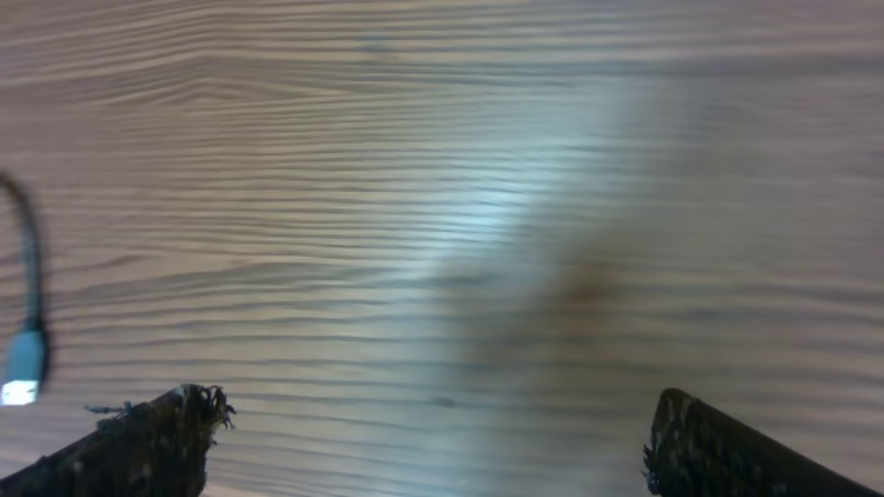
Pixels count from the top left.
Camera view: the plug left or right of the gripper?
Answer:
Left!
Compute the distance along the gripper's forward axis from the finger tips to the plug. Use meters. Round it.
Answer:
I'd say 0.14 meters.
